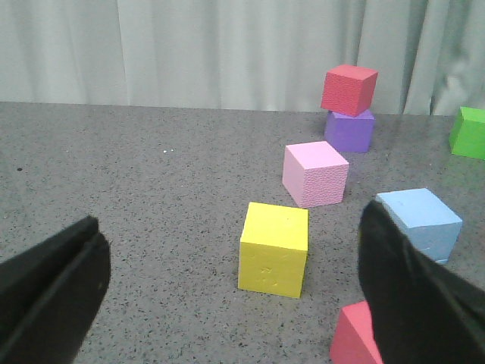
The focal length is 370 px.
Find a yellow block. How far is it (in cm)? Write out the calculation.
Pixel: (273, 249)
Edges: (267, 292), (279, 206)
Apparent size = sqrt((279 - 267)**2 + (292 - 206)**2) = 87 px
Physical size ~ 8.2 cm
Depth = focal length * physical size / apparent size = 370 * 8.2 / 87 = 34.9 cm
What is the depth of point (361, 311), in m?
0.274
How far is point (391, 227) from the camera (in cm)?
9.0
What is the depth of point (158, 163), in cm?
55.5
